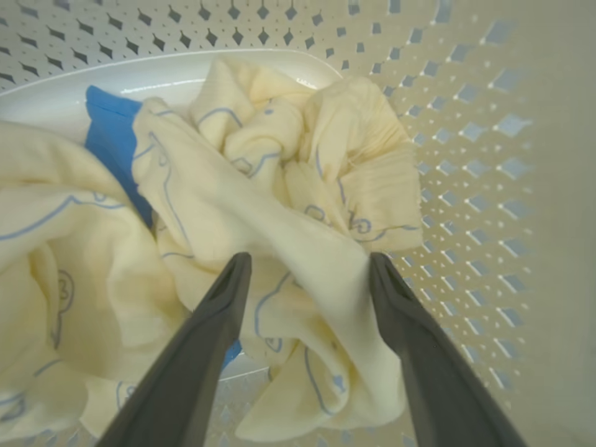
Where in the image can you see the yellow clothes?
[262,186]

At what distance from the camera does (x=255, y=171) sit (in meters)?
0.123

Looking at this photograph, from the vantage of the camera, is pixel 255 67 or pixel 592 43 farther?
pixel 255 67

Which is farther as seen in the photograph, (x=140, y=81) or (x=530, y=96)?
(x=140, y=81)

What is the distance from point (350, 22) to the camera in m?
0.139

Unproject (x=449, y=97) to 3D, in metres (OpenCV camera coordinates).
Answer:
(0.061, -0.050, 0.118)

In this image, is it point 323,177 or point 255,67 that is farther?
point 255,67

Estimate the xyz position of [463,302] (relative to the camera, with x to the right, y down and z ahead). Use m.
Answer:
(0.073, 0.035, 0.133)

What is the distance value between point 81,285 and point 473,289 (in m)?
0.157

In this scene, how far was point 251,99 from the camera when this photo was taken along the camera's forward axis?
0.144 m

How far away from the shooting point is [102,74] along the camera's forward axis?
0.141 meters

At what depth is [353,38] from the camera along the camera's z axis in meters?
0.142

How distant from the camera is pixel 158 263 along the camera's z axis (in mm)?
126

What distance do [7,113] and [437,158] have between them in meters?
0.184

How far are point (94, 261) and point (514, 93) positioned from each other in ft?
0.520

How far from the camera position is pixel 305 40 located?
155 mm

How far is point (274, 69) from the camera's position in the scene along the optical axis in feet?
0.497

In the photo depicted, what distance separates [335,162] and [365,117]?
28 millimetres
